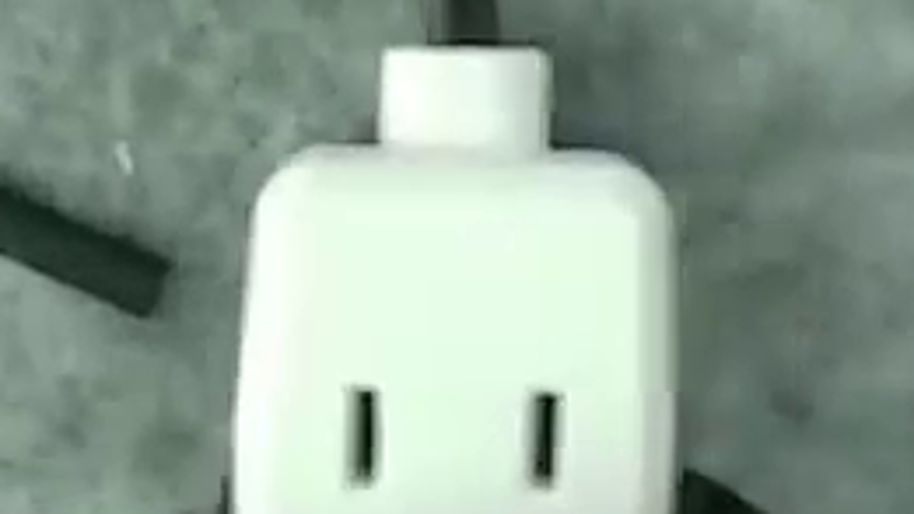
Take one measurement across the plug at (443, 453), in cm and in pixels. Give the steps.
Actual size ≈ 3.0 cm
Edge pixels: (236, 449), (674, 459)
Apparent size = √((674 − 236)² + (459 − 449)²) = 438 px
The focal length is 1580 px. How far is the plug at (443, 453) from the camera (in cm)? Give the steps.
Distance from the camera = focal length × actual size / apparent size = 1580 × 3.0 / 438 = 10.8 cm
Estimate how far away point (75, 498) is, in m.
0.128
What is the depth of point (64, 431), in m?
0.127
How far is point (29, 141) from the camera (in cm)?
12.1
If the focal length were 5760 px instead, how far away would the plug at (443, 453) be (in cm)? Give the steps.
Distance from the camera = focal length × actual size / apparent size = 5760 × 3.0 / 438 = 39.5 cm
